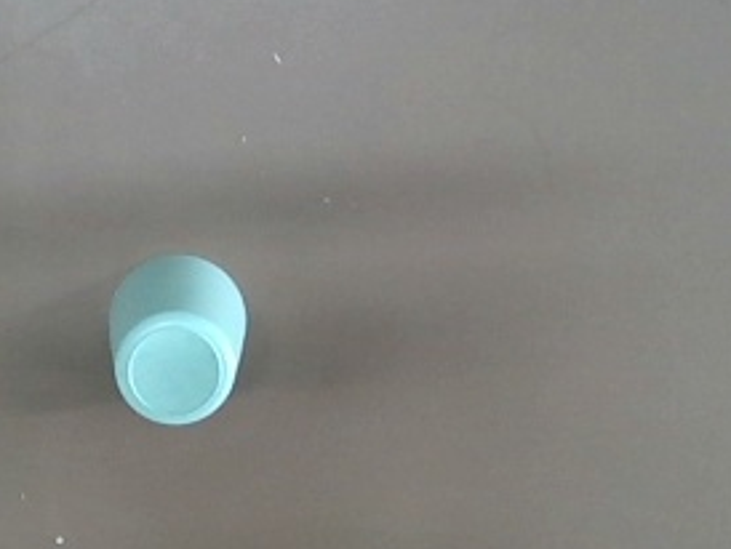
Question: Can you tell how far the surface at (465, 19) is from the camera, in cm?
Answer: Looks like 54.5cm.

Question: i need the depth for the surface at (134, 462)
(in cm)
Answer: The surface at (134, 462) sits about 57.3cm away.

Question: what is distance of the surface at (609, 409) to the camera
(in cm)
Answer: 61.1cm or so.

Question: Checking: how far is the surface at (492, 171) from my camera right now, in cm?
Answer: 56.7cm, roughly.

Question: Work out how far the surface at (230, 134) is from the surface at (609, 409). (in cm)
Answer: About 26.5cm, straight-line.

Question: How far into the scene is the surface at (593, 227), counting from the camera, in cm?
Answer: Depth: 58.3cm.

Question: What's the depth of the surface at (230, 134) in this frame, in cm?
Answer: 53.9cm, roughly.

